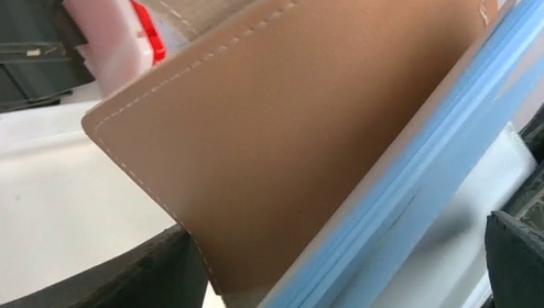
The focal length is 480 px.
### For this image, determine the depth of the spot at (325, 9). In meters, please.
I'd say 0.100 meters.

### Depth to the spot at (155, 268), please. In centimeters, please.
The depth is 11.1 centimeters.

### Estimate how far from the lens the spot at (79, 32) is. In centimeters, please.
43.5 centimeters.

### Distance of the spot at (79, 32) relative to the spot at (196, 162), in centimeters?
Around 36.5 centimeters, point to point.

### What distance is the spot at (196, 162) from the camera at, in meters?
The camera is 0.116 meters from the spot at (196, 162).

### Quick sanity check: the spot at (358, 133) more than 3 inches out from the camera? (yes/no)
Yes.

